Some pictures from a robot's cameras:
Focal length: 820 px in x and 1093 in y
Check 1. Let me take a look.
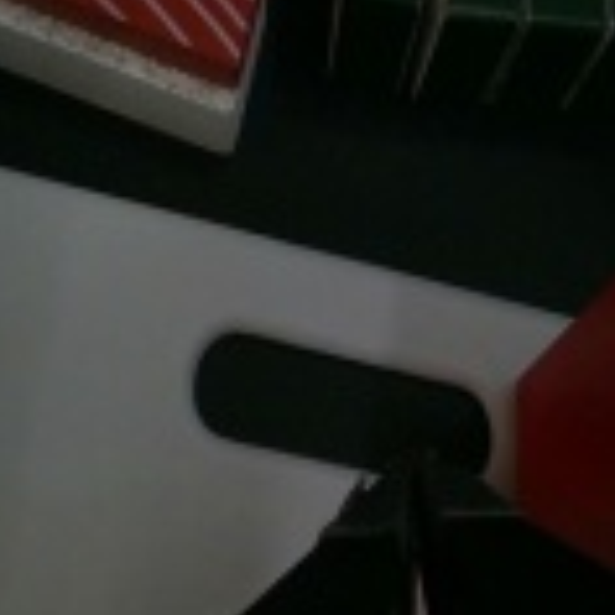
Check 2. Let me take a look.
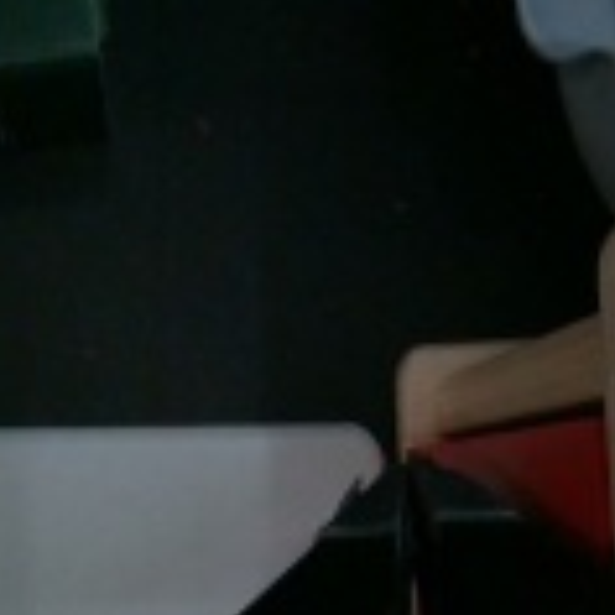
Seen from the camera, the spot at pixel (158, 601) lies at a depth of 21.2 cm.
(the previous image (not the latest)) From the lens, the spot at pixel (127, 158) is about 26.5 cm away.
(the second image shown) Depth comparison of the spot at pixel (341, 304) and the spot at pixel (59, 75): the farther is the spot at pixel (341, 304).
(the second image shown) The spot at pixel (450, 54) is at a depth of 25.2 cm.
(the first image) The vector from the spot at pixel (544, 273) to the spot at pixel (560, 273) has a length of 0.5 cm.
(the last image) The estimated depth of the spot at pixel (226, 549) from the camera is 21.7 cm.
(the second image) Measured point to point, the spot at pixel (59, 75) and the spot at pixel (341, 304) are 8.7 cm apart.
